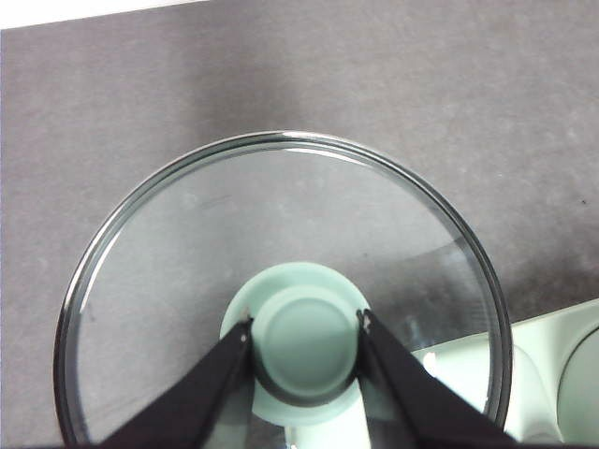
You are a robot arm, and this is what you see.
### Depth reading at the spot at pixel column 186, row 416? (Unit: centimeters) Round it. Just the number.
7

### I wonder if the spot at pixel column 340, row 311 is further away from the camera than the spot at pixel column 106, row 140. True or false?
false

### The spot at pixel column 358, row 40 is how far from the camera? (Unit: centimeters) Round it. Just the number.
44

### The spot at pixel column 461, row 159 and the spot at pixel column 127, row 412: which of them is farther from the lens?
spot at pixel column 461, row 159

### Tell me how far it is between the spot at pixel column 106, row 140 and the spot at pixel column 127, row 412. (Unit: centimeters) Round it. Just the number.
23

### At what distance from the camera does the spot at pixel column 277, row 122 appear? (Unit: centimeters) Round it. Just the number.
41

